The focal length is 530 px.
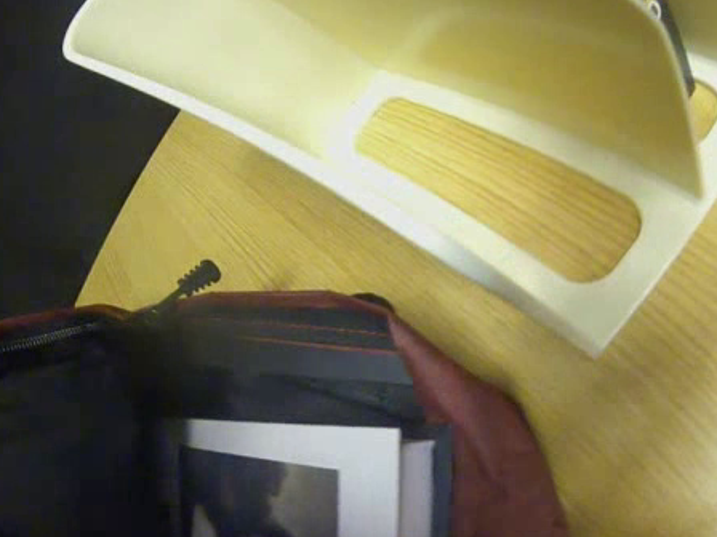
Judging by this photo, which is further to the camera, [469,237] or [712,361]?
[469,237]

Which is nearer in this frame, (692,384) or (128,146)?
(692,384)

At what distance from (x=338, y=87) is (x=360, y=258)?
120 mm

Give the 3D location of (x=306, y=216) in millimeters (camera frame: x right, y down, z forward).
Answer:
(-32, -39, 329)

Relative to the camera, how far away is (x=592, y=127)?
0.655 feet

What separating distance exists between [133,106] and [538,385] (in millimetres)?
464

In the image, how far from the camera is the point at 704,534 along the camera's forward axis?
0.457 ft

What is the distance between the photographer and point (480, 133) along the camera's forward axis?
0.822 feet

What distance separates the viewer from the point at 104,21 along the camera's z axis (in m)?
0.195

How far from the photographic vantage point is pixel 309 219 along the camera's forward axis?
327 millimetres

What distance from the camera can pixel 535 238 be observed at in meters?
0.218

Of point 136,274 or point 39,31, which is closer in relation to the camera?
point 39,31

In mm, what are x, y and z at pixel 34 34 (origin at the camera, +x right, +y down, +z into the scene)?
(-256, -251, 333)

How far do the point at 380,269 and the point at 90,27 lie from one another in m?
0.206

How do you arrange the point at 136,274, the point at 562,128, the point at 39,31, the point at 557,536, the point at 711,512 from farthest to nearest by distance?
1. the point at 136,274
2. the point at 39,31
3. the point at 562,128
4. the point at 557,536
5. the point at 711,512

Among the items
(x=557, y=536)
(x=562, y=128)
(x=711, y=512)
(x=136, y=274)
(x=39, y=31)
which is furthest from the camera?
(x=136, y=274)

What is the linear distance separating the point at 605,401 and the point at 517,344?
0.163 feet

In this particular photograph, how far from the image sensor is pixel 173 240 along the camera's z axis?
0.426 meters

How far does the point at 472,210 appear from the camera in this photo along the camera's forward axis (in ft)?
0.791

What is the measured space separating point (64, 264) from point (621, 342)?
54.5cm

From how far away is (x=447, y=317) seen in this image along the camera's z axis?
246 mm

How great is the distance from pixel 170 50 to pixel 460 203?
0.165m

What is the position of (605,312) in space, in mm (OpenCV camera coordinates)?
(100, 15, 191)
